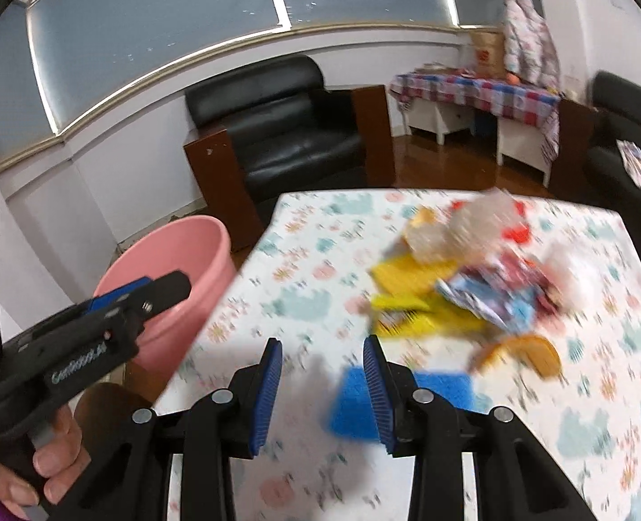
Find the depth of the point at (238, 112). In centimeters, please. About 133.4 centimeters from the camera.
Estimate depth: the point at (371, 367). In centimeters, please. The point at (371, 367) sits about 10.4 centimeters away.
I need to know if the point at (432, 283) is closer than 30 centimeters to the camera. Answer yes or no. yes
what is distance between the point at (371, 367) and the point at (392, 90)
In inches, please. Close to 90.4 inches.
